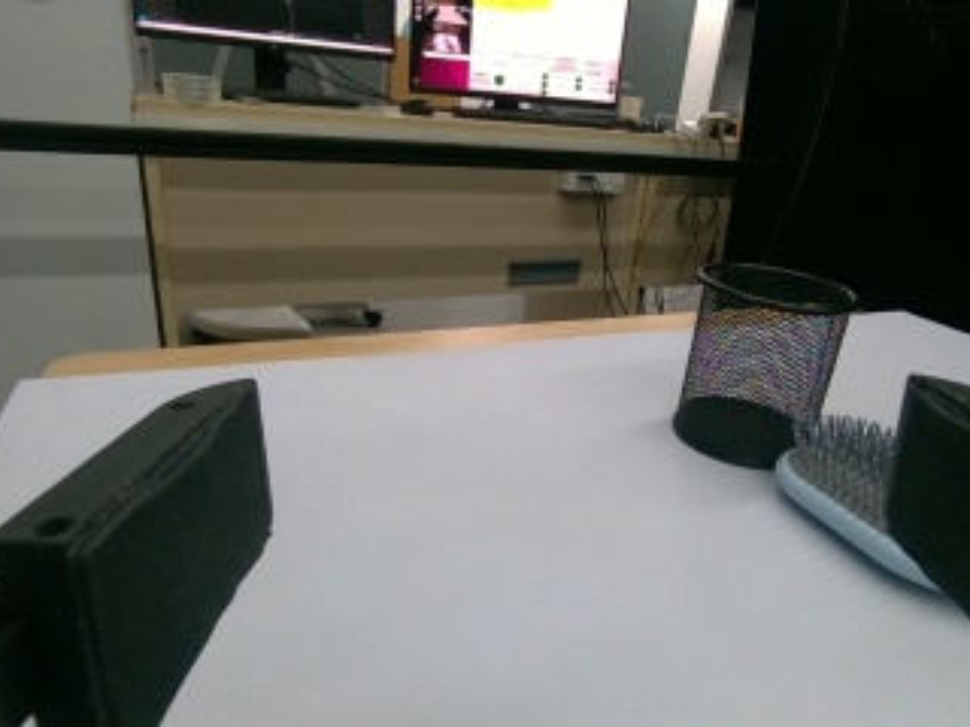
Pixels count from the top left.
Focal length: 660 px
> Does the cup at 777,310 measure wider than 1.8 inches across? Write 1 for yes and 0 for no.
1
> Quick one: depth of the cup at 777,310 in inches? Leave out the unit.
13.1
